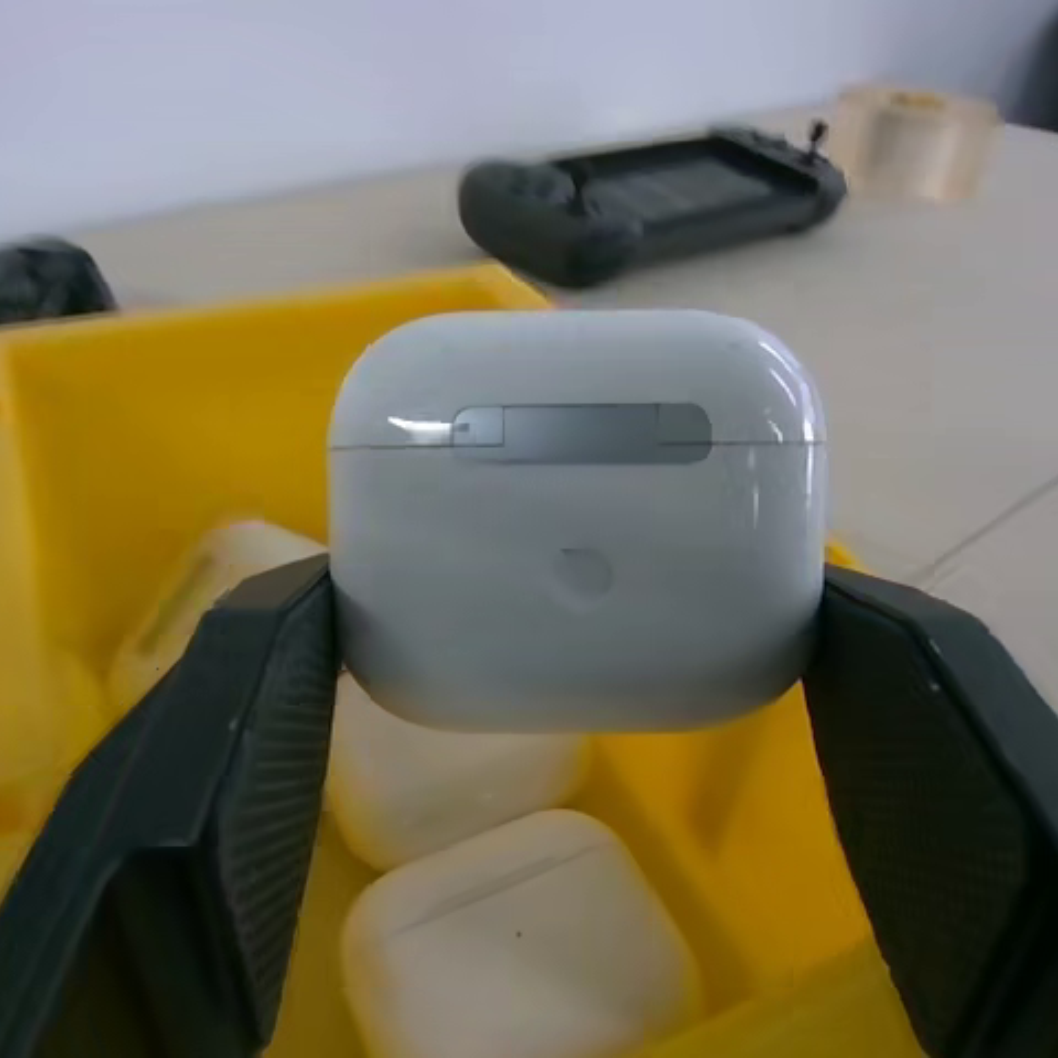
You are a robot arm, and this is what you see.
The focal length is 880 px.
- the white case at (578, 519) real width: 5.1 centimetres
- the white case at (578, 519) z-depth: 8.8 centimetres
